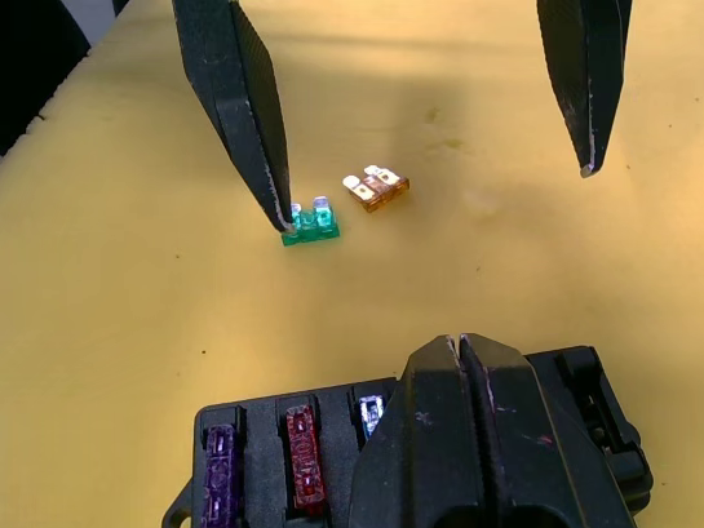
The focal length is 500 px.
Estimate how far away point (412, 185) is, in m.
0.17
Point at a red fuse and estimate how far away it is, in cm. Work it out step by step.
Position in the image: (308, 480)
Edge pixels: (301, 405), (311, 513)
Size in pixels = sqrt((311 - 301)**2 + (513 - 405)**2) = 108 px
Actual size ~ 2.1 cm
Distance from the camera = focal length * actual size / size in pixels = 500 * 2.1 / 108 = 9.7 cm
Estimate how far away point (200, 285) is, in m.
0.15
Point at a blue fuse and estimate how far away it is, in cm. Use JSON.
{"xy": [314, 222], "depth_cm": 15.6}
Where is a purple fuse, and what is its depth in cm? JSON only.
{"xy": [222, 480], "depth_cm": 9.2}
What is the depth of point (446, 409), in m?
0.07
